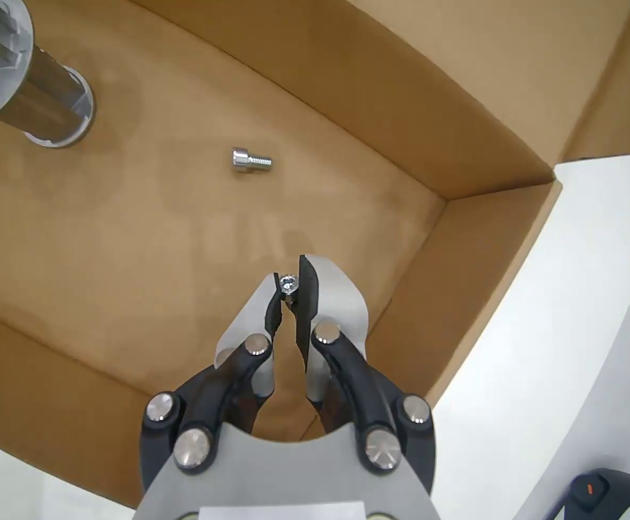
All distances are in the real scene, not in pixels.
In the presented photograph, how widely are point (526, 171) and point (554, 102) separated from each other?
0.091 feet

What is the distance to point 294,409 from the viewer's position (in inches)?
6.62

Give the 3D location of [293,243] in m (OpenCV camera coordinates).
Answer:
(-0.014, -0.009, 0.152)

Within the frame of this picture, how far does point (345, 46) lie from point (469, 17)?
0.147 ft

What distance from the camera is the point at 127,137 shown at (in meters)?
0.130

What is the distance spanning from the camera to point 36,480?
0.496ft

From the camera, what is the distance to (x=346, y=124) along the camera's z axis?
0.471ft

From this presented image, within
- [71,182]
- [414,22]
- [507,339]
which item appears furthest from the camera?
[507,339]

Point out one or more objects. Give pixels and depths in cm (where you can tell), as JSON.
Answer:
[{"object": "small silver bolt", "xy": [289, 284], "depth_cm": 11.8}, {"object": "finned metal cylinder", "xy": [16, 89]}]

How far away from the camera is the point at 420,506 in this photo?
4.9cm

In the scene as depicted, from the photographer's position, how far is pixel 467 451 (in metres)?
0.198

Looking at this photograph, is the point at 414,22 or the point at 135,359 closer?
the point at 414,22

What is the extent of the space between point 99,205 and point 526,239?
21.3 cm

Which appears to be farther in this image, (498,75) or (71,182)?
(71,182)

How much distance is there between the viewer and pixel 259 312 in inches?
3.84

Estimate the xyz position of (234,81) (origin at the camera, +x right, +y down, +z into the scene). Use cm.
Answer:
(-4.5, -10.0, 13.5)

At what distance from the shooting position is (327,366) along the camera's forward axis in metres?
0.083

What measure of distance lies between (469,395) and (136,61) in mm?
306
